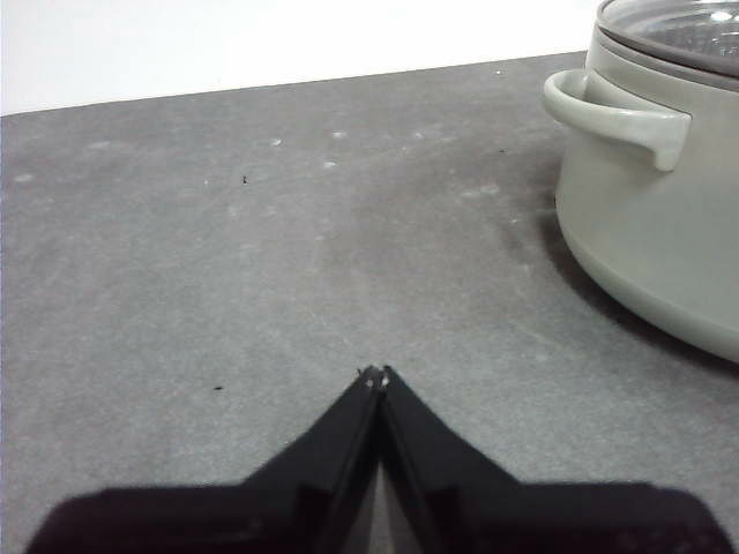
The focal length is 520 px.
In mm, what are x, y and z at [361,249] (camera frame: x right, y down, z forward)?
(-11, -19, 363)

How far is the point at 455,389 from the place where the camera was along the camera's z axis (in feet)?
0.848

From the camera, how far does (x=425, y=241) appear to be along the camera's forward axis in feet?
1.204

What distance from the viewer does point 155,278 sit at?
1.142ft

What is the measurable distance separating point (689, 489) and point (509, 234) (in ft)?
0.649

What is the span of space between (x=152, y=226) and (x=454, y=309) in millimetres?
245

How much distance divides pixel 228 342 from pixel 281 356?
3.4 cm

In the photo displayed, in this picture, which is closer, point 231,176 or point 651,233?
point 651,233

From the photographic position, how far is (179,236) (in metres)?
0.390

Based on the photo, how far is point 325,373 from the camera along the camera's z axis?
272 mm

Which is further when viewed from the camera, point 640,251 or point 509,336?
point 509,336

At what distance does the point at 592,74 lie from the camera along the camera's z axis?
0.255 meters

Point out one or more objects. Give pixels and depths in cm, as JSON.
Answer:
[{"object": "side handle", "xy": [617, 114], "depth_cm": 21.1}]

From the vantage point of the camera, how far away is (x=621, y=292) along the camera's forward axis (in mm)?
269

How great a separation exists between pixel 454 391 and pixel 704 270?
12.2 centimetres

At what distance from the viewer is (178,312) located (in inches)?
12.53

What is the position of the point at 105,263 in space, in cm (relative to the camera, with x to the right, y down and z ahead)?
(-18.9, -1.0, 36.6)
